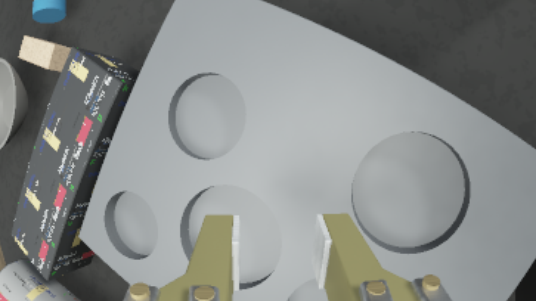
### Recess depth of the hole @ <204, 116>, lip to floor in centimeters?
0.7 cm

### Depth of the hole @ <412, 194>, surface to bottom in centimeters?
0.9 cm

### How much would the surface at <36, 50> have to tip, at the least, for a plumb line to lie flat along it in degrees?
90°

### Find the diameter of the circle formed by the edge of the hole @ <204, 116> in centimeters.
4.2 cm

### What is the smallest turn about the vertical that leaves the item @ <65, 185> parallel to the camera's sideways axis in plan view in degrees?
58°

